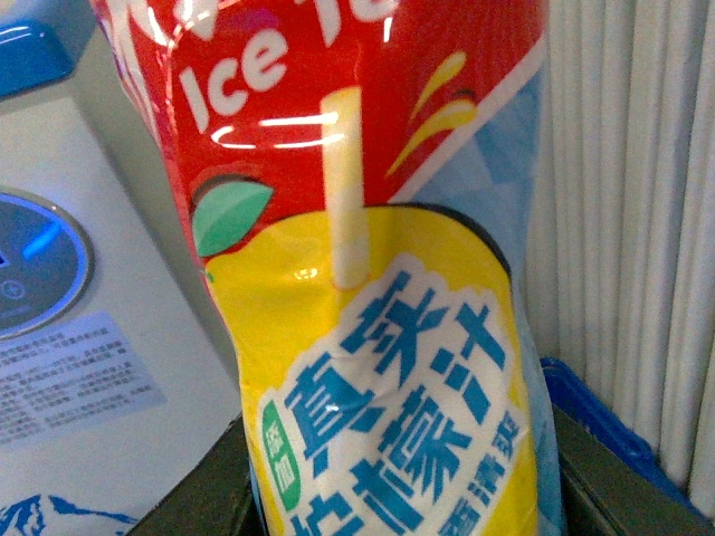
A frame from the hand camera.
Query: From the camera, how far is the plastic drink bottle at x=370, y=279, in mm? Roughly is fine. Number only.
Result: 61
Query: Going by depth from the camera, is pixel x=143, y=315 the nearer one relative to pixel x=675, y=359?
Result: yes
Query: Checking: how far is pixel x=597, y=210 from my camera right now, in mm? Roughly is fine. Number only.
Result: 469
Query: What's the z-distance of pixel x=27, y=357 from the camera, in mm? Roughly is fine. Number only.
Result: 243
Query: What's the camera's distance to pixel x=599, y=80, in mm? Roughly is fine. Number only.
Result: 398
